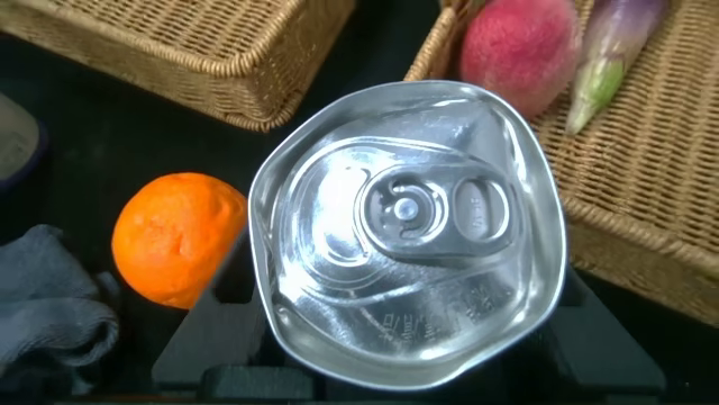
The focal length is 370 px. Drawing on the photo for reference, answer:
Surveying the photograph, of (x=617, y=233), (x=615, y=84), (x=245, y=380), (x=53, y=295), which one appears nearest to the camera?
(x=245, y=380)

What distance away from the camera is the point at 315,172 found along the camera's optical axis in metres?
0.080

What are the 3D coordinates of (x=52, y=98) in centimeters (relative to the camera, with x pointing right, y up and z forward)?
(-24.1, 8.5, 28.5)

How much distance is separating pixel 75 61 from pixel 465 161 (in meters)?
0.350

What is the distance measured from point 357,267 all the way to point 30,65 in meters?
0.376

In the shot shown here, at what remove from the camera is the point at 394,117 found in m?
0.084

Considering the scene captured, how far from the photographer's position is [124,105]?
0.277m

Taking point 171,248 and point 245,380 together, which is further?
point 171,248

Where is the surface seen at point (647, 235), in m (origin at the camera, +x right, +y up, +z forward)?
(0.121, -0.012, 0.150)

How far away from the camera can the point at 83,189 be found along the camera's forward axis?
255 millimetres

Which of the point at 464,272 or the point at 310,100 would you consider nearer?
the point at 464,272

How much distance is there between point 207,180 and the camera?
185mm

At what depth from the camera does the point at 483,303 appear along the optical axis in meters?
0.071

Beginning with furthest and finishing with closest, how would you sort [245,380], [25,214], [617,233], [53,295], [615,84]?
[25,214], [615,84], [53,295], [617,233], [245,380]

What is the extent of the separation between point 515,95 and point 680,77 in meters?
0.143

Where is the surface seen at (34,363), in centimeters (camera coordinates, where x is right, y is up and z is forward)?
(-14.8, -7.2, 16.6)

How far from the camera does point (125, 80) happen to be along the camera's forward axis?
0.915 ft

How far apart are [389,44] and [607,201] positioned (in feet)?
0.598

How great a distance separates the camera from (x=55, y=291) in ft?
0.626

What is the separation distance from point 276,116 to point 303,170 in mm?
184

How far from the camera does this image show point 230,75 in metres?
0.197

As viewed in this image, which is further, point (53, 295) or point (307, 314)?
point (53, 295)

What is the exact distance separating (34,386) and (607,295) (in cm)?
30.3
